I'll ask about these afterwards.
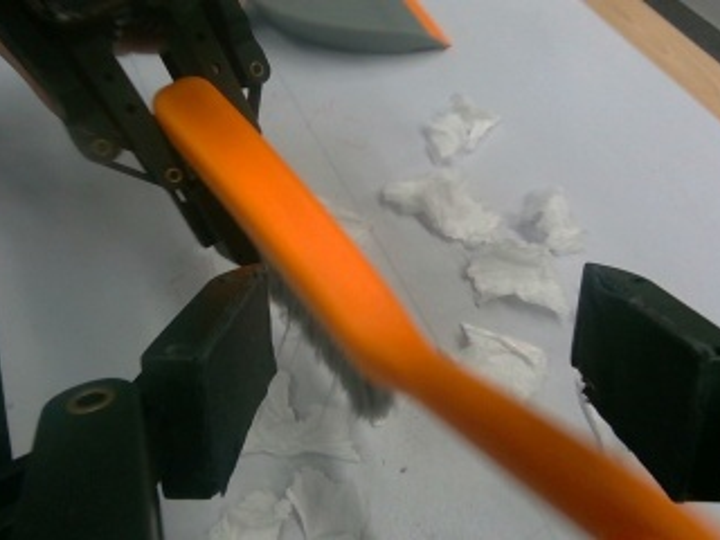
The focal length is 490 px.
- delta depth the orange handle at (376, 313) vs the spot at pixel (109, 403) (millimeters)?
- ~68 mm
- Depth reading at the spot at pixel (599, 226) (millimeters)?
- ~306 mm
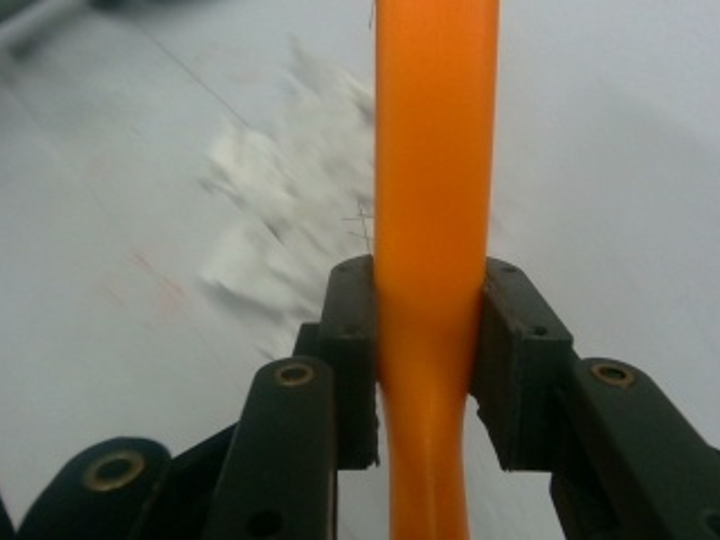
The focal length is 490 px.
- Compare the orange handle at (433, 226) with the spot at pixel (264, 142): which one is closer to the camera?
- the orange handle at (433, 226)
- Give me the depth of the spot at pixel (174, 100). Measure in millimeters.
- ~307 mm
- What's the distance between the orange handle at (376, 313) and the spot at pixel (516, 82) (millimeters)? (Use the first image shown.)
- ~311 mm
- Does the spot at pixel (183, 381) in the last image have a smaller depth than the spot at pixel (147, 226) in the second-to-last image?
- yes
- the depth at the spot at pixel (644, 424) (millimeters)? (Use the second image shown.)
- ~59 mm
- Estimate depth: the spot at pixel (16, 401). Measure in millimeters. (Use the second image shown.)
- ~238 mm
